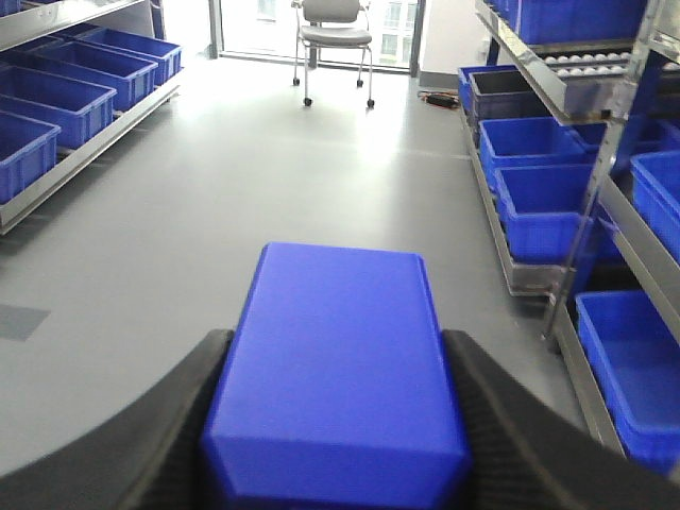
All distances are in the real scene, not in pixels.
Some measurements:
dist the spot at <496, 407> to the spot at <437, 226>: 215.5 centimetres
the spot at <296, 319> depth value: 11.3 centimetres
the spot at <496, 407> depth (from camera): 8.5 centimetres
